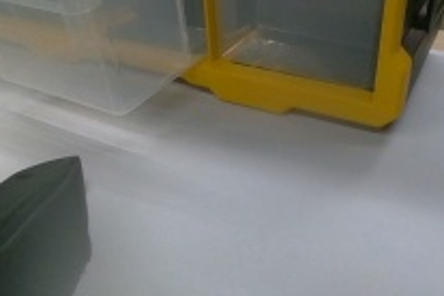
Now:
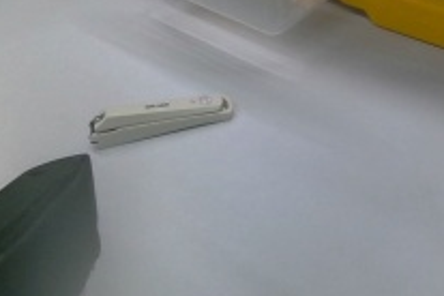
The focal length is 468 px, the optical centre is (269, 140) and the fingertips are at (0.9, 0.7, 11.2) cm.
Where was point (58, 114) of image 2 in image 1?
out of view
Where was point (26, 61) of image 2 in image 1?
out of view
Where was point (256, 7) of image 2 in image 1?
[103, 91]
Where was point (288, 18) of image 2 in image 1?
[135, 99]
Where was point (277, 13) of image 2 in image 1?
[122, 95]
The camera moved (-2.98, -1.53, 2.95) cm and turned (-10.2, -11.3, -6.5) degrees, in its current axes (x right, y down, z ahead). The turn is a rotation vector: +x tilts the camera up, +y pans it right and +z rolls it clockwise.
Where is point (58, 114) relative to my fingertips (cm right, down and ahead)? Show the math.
Match in image 1: out of view, so can't triangulate
Depth by eye ≈ 24.9 cm
Right of the camera = (x - centre x) · depth / focal length = (58 - 269) · 24.9 / 468 = -11.2 cm
Down from the camera = (y - centre y) · depth / focal length = (114 - 140) · 24.9 / 468 = -1.4 cm
Offset = (right, down, depth) - fingertips = (-11.2, -1.4, 24.9) - (0.9, 0.7, 11.2) = (-12.1, -2.1, 13.7) cm
Is that point where the fingertips would close? no
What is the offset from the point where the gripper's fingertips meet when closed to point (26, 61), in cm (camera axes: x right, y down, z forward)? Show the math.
Match in image 1: out of view, so can't triangulate
Depth by eye ≈ 28.7 cm
Right of the camera = (x - centre x) · depth / focal length = (26 - 269) · 28.7 / 468 = -14.9 cm
Down from the camera = (y - centre y) · depth / focal length = (61 - 140) · 28.7 / 468 = -4.8 cm
Offset = (right, down, depth) - fingertips = (-14.9, -4.8, 28.7) - (0.9, 0.7, 11.2) = (-15.8, -5.5, 17.5) cm
Is that point where the fingertips would close? no
